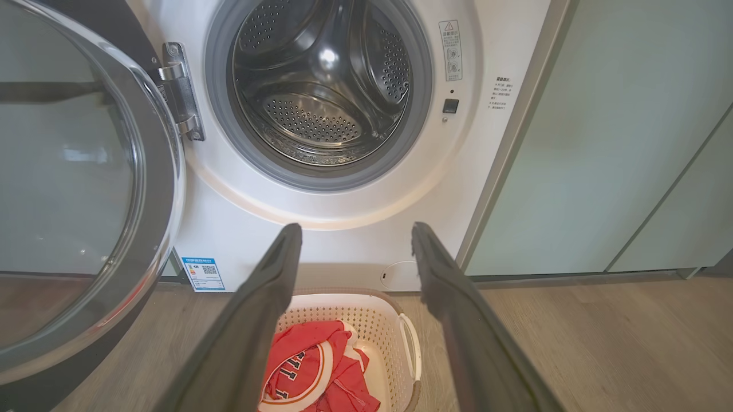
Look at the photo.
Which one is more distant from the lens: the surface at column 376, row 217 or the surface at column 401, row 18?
The surface at column 376, row 217 lies farther out.
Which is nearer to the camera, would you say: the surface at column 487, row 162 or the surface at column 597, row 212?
The surface at column 487, row 162, by the look of it.
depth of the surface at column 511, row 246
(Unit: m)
Close to 0.650 m.
